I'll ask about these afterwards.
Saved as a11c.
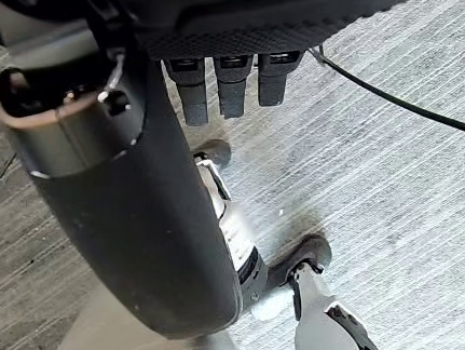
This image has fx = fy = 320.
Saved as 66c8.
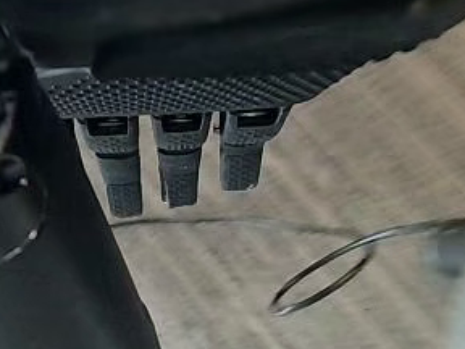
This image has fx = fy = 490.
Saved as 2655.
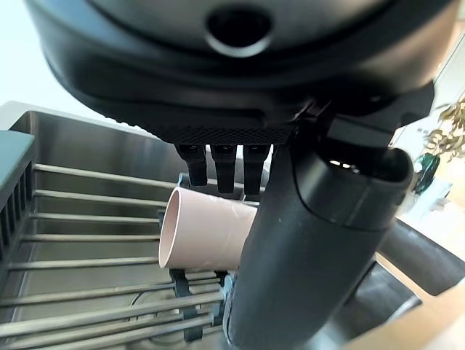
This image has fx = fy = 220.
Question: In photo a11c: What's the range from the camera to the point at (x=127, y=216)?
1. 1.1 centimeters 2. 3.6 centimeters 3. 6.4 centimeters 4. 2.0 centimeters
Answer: 3

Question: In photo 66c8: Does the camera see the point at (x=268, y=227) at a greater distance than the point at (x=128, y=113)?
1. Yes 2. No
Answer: 1

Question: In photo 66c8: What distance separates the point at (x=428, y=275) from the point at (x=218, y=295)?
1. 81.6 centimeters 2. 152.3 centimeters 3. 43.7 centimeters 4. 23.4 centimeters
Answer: 4

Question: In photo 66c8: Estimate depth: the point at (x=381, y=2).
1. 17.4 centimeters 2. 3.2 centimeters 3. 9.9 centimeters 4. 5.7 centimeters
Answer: 4

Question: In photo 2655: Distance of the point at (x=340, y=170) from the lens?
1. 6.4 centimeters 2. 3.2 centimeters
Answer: 1

